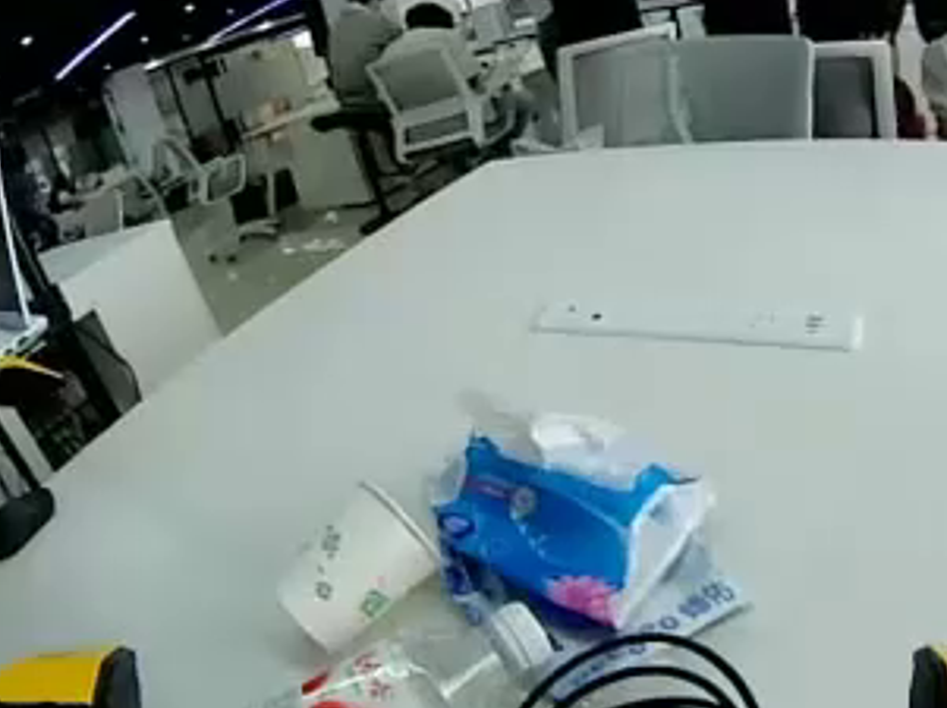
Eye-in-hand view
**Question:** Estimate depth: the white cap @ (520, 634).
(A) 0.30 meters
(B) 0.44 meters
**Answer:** A

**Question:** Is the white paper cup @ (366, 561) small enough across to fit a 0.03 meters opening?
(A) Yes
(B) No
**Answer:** B

